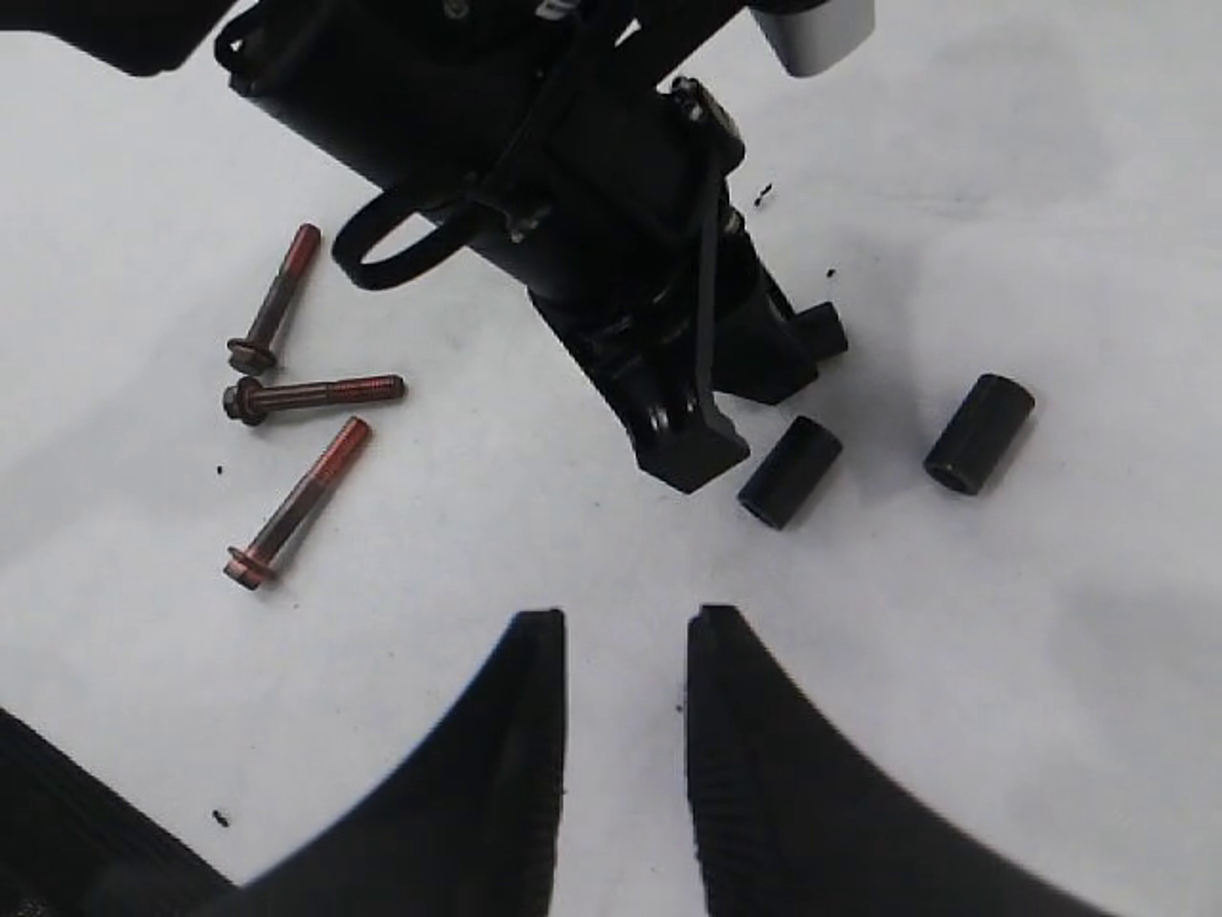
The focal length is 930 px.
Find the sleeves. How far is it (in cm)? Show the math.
Position in the image: (793, 472)
Endpoints: (756, 518), (824, 428)
Size in pixels = √((824 − 756)² + (518 − 428)²) = 113 px
True size ≈ 3.6 cm
Distance from the camera = focal length × true size / size in pixels = 930 × 3.6 / 113 = 29.6 cm
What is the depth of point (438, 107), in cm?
17.4
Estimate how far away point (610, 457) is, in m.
0.33
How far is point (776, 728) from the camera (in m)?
0.09
